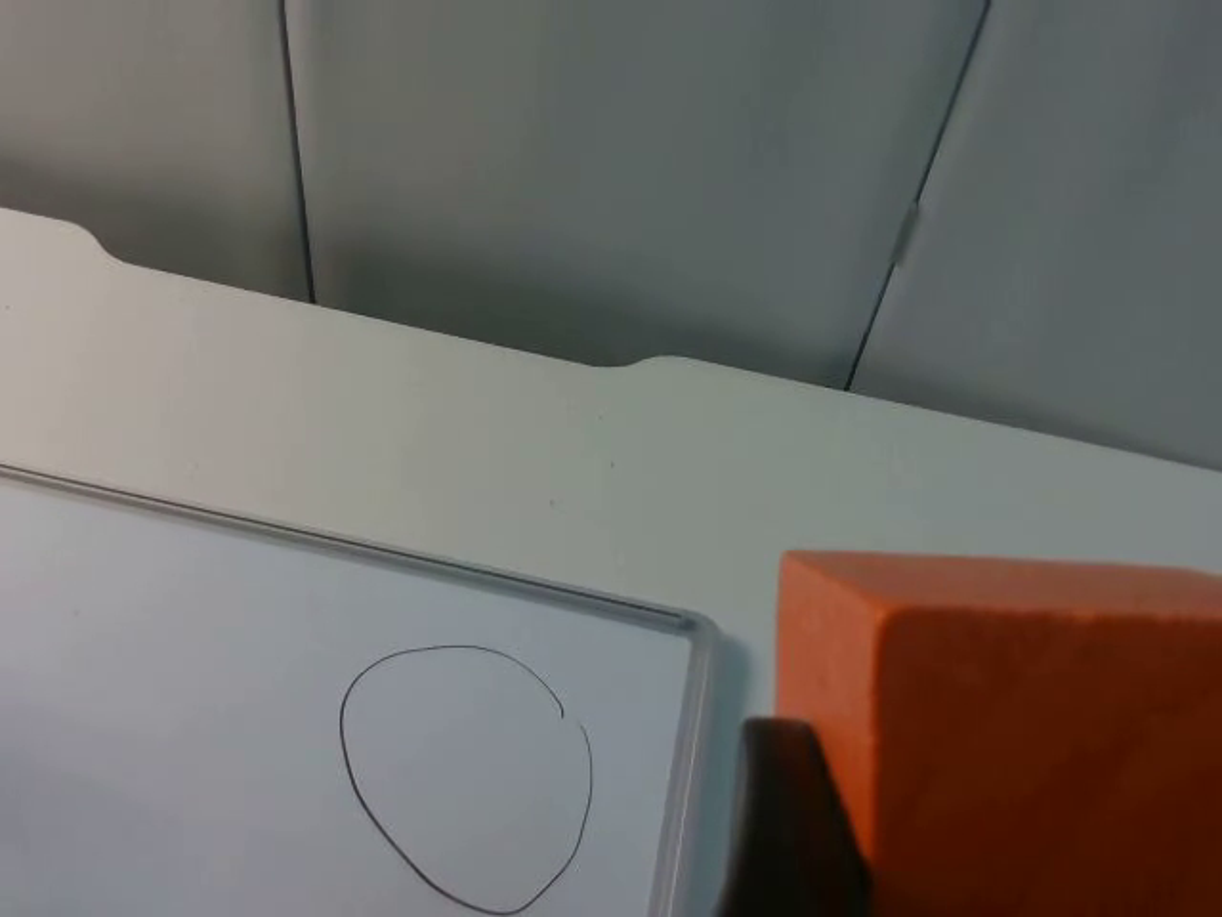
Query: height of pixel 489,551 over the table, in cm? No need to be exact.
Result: 0 centimeters
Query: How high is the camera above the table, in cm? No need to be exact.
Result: 52 centimeters
